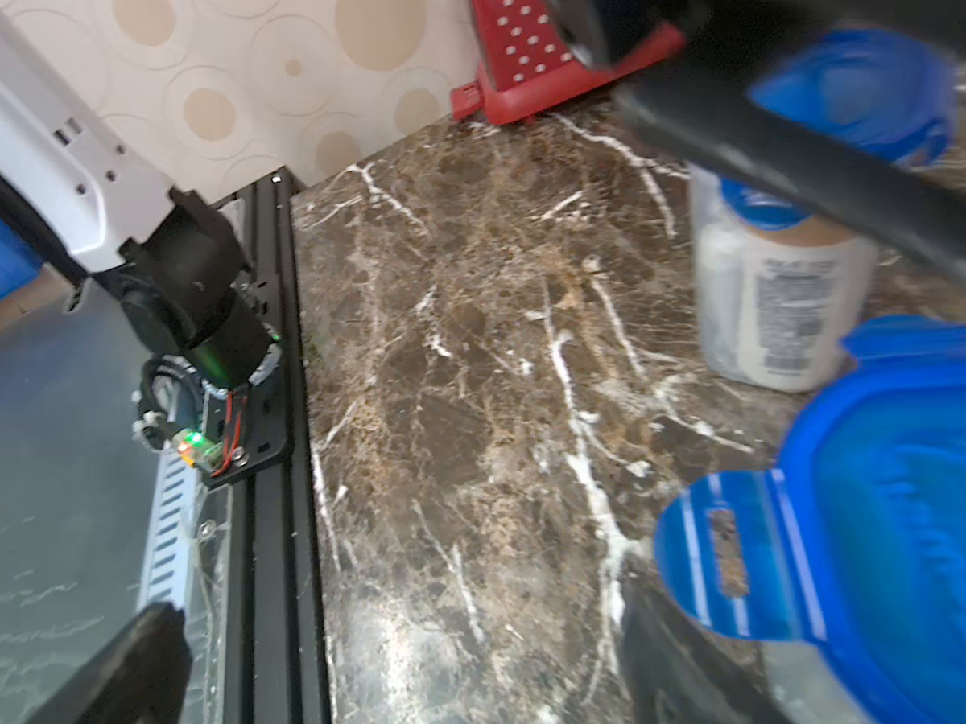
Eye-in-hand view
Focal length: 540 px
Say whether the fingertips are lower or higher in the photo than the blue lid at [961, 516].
Lower.

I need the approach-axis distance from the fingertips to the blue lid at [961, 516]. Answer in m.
0.021 meters.

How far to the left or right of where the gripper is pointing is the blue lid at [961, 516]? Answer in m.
0.115 meters to the right.

